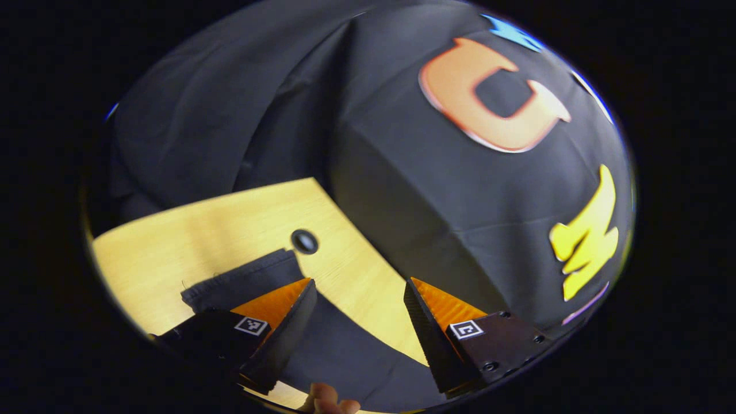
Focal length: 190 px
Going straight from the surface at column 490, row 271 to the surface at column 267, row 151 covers 66.4cm.
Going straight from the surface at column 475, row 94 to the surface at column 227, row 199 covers 48.6cm.
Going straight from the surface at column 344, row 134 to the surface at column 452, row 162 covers 22.1cm.
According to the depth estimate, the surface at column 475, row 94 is 22.5cm from the camera.
